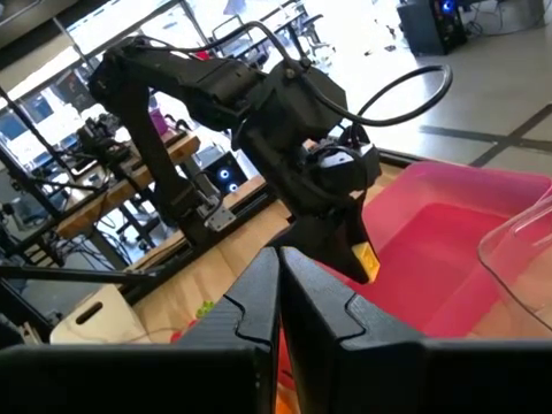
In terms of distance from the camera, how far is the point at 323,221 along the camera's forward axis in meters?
0.375

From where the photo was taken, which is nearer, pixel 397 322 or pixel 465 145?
pixel 397 322

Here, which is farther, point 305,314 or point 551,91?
point 551,91

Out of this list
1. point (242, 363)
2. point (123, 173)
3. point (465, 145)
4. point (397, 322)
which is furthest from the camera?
point (465, 145)

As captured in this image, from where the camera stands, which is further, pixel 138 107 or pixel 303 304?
pixel 138 107

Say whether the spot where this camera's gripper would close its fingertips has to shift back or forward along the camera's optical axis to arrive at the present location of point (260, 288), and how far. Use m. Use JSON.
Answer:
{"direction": "back", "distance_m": 0.031}

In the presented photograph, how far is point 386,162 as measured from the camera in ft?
2.366

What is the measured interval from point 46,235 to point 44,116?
2.392 metres

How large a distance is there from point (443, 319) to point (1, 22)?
4524 mm

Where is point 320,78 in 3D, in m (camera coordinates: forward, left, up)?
(0.343, -0.040, 0.117)

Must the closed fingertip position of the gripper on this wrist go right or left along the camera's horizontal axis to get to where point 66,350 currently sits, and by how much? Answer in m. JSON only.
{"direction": "left", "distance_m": 0.023}

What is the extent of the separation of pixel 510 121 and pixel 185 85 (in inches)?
95.17

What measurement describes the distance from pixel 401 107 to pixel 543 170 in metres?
1.382

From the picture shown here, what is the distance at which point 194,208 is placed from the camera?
0.766 metres

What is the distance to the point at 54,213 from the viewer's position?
1.726 m

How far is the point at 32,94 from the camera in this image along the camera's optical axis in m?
3.478

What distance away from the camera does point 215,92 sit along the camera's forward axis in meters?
0.373

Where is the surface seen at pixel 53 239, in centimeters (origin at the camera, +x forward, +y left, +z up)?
(175.2, 109.1, -16.0)

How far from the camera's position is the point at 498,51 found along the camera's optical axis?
3107mm

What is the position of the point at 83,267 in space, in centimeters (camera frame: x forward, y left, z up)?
(177.6, 95.0, -29.7)

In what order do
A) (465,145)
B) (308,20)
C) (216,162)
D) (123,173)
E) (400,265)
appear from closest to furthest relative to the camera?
(400,265), (123,173), (465,145), (216,162), (308,20)

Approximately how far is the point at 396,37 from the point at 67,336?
4.239m

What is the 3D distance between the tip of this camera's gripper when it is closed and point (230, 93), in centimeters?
30.7

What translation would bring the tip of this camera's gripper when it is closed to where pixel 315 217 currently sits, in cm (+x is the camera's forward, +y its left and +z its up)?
(26.8, -3.6, 0.8)

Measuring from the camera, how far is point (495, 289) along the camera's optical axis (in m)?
0.404

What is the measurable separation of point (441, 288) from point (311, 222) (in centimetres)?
19.9

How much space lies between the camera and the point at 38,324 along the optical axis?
68.8 cm
